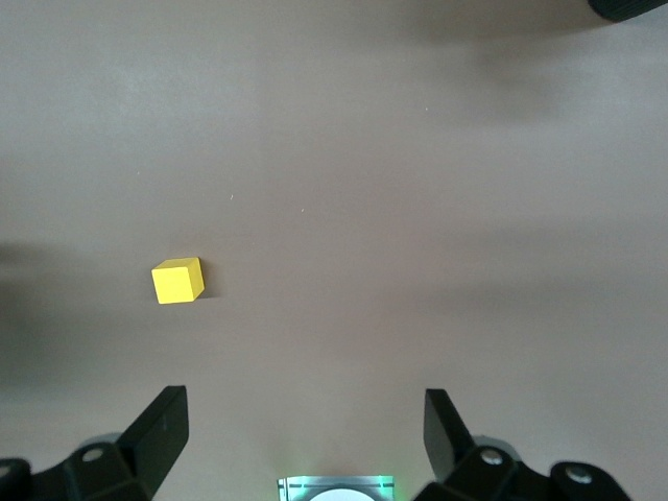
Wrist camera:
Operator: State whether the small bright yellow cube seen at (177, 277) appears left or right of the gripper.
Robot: left
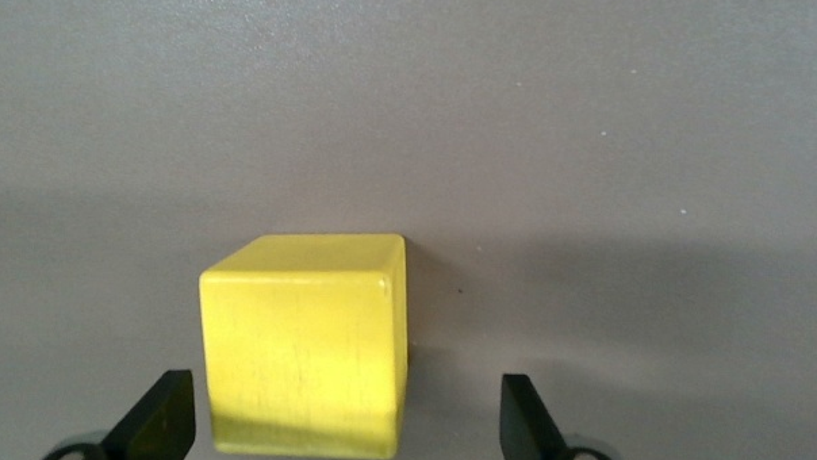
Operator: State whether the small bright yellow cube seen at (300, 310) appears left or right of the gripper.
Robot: left
